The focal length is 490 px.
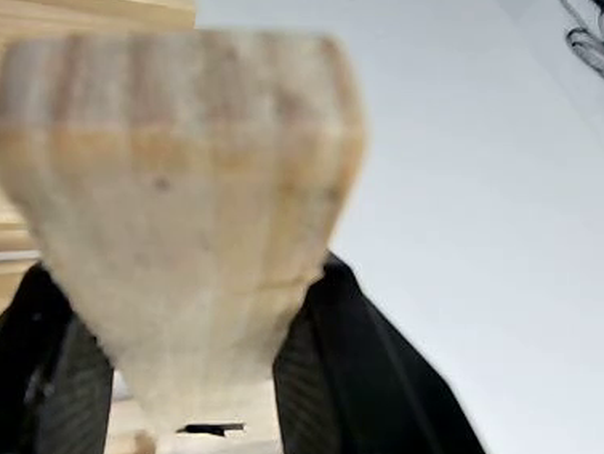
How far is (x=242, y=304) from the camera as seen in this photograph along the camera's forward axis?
0.213ft

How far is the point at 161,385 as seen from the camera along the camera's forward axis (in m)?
0.089

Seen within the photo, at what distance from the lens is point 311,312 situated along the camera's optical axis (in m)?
0.067

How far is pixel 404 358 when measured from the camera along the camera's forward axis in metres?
0.065

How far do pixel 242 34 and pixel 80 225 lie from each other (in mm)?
28

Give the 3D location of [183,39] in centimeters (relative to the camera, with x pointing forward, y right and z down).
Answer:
(5.1, -1.3, -2.0)

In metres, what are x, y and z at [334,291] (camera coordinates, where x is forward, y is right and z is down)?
(0.070, 0.004, 0.009)

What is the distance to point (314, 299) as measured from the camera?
0.069 meters

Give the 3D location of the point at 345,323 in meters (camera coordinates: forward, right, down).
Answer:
(0.067, 0.005, 0.013)

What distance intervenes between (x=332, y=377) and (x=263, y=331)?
0.015 meters

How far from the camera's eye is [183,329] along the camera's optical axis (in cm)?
6.8

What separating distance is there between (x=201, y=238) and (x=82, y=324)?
2.4 centimetres

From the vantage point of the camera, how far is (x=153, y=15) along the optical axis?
0.287m

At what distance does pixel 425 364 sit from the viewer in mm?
66

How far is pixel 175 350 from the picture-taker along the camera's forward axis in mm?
73

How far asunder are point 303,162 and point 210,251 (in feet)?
0.049
